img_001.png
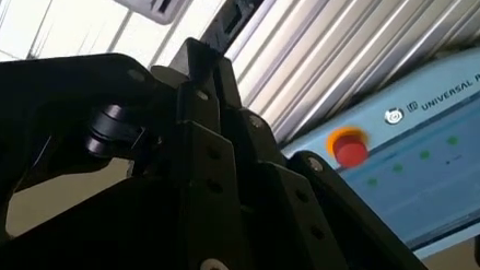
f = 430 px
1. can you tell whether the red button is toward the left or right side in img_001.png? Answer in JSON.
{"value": "right"}
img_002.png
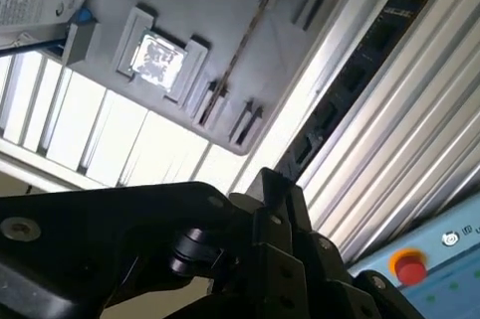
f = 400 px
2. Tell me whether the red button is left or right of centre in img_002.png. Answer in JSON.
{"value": "right"}
